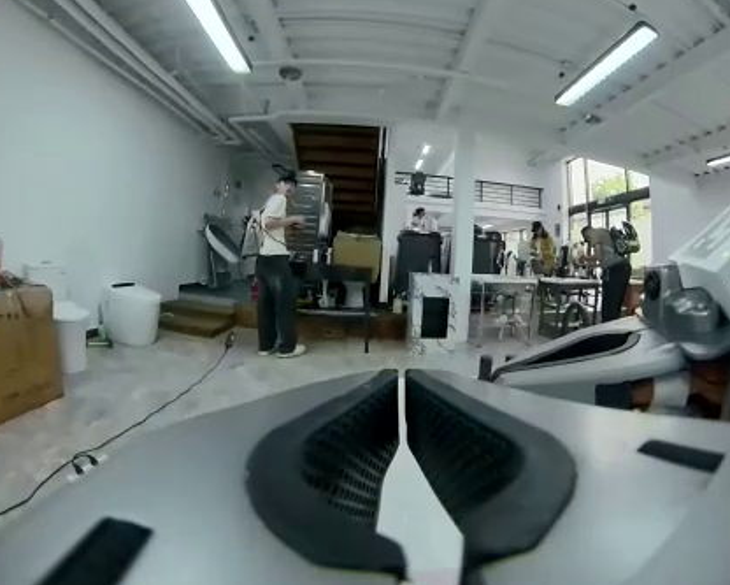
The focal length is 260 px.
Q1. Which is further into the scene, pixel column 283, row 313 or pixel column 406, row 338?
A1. Pixel column 406, row 338

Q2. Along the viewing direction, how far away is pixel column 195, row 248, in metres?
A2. Approx. 3.60 metres

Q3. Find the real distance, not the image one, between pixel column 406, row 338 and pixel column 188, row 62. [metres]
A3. Approx. 3.91 metres

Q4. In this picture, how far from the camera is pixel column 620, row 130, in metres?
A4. Approx. 2.17 metres

